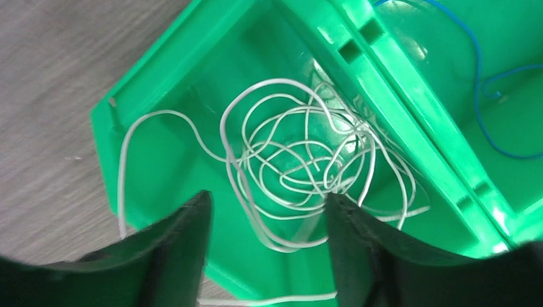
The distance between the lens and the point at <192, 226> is 11.0 centimeters.
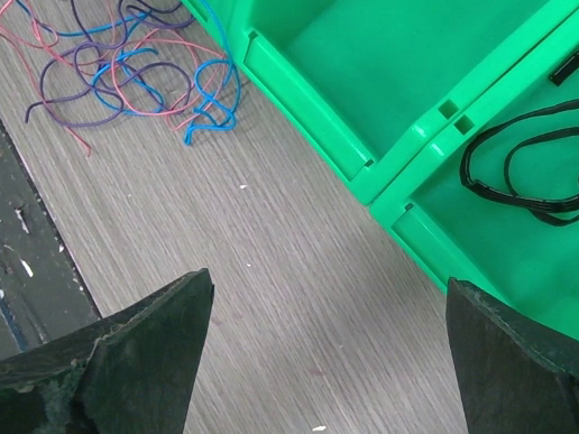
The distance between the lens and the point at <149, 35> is 33.0 centimeters.
